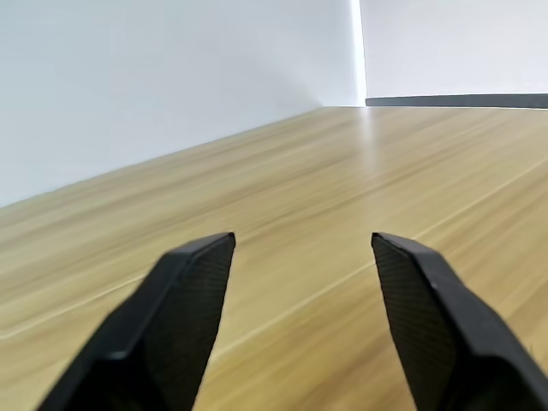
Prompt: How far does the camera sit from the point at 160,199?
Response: 40.4cm

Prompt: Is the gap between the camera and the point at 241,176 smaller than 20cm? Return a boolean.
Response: false

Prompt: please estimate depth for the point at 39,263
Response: 30.3cm

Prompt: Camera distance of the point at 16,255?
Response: 33.6cm

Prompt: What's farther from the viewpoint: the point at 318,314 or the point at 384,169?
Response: the point at 384,169

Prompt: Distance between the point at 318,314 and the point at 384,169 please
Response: 23.7cm

